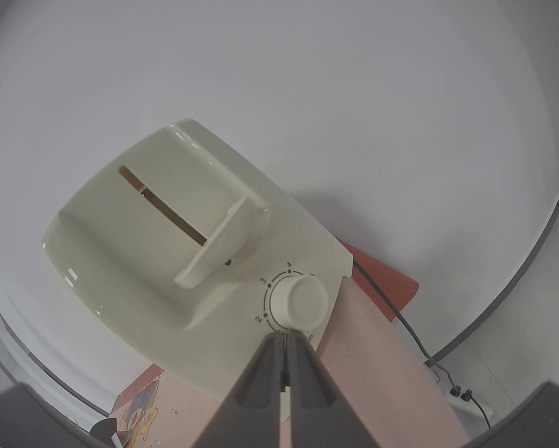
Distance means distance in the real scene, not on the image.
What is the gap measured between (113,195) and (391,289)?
369 mm

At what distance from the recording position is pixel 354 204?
0.904ft

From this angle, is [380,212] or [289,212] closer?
[289,212]

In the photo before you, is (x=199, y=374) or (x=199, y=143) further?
(x=199, y=143)

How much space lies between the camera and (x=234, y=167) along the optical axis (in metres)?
0.11

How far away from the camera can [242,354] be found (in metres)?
0.08

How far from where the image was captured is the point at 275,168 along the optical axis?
259 mm

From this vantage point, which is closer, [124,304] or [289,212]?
[124,304]

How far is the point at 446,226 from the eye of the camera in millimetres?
286

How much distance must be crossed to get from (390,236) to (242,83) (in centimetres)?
31.9

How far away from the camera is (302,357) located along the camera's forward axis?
6.5 cm

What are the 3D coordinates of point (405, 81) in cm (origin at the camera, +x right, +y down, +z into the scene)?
(18.1, -21.3, 20.9)

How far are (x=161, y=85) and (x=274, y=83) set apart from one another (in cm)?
16.0

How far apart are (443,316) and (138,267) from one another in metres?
0.62

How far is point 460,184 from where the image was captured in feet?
0.85

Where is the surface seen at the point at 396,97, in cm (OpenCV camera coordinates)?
(16.6, -18.5, 21.9)

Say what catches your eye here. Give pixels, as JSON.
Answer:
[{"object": "cable", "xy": [405, 324]}, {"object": "knob", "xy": [297, 301]}]

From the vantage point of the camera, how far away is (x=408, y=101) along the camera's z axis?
220mm
